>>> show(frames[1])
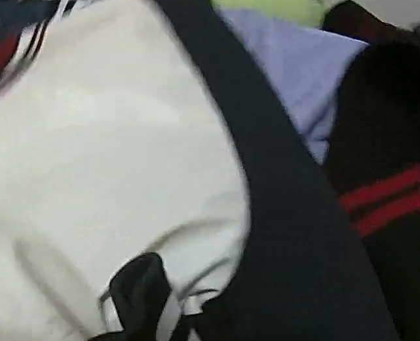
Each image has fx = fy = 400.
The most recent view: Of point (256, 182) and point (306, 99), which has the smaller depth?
point (256, 182)
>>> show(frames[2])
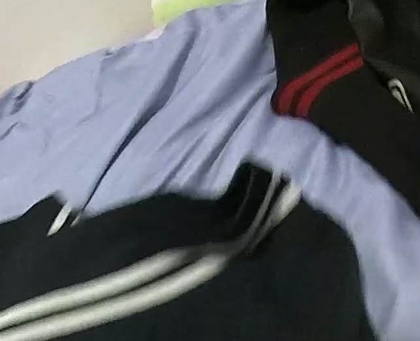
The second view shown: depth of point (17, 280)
around 27 cm
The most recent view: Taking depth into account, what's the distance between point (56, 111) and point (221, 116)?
around 20 cm
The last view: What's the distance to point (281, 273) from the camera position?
around 22 cm
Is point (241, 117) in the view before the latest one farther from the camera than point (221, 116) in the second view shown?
no
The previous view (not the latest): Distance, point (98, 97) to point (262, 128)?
around 9 cm
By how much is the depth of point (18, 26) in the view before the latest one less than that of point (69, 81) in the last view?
19 cm
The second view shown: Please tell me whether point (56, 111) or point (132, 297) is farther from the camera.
point (56, 111)
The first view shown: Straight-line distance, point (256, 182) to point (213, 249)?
around 5 cm
